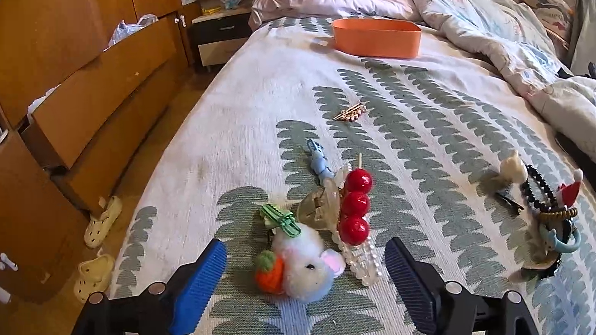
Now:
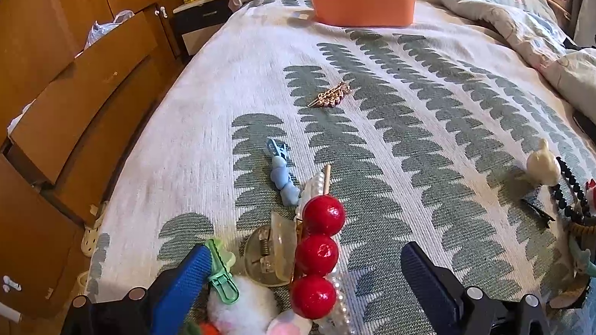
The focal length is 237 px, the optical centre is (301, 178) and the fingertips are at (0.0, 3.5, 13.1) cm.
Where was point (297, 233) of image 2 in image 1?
[339, 195]
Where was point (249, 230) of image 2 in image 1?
[297, 200]
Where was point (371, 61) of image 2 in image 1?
[381, 87]
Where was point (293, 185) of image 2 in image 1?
[328, 171]
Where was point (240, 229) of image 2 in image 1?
[290, 199]
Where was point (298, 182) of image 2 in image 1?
[331, 170]
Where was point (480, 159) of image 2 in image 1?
[463, 164]
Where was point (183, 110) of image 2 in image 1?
[226, 112]
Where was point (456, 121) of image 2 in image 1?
[446, 136]
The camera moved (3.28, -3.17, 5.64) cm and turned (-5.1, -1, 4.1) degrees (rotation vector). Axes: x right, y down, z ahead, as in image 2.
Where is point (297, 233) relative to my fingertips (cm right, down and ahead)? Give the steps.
In image 1: (339, 195)
Lens distortion: small
With the camera's turn undone = (339, 195) rotated by (5.1, 1, -4.1) degrees = (344, 171)
Disparity in y = 171 - 233 = -62 px
Pixels from centre = 171 - 178 = -7 px
Depth = (focal length · move down - pixels from centre · move ahead) / disparity = (237 · (-3.17) - (-7) · 5.64) / (-62) = (-751.29 - (-39.48)) / (-62) = -711.81 / (-62) = 11.5 cm
Right of the camera = (x - centre x) · depth / focal length = (297 - 301) · 11.5 / 237 = -0.2 cm
Down from the camera = (y - centre y) · depth / focal length = (233 - 178) · 11.5 / 237 = 2.7 cm
Offset = (right, down, depth) - fingertips = (-0.2, 2.7, 11.5) - (0.0, 3.5, 13.1) = (-0.2, -0.8, -1.6) cm
Would closing now pinch that exact spot? maybe
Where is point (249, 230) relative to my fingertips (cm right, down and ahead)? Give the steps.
In image 1: (297, 200)
Lens distortion: small
With the camera's turn undone = (297, 200) rotated by (5.1, 1, -4.1) degrees = (302, 179)
Disparity in x = 302 - 249 = 53 px
Pixels from centre = 302 - 301 = 1 px
Depth = (focal length · move right - pixels from centre · move ahead) / disparity = (237 · 3.28 - 1 · 5.64) / 53 = (777.36 - 5.64) / 53 = 771.72 / 53 = 14.6 cm
Right of the camera ≈ -3.3 cm
Down from the camera ≈ 3.3 cm
Offset = (right, down, depth) - fingertips = (-3.3, 3.3, 14.6) - (0.0, 3.5, 13.1) = (-3.3, -0.2, 1.5) cm
Would closing now pinch that exact spot? maybe
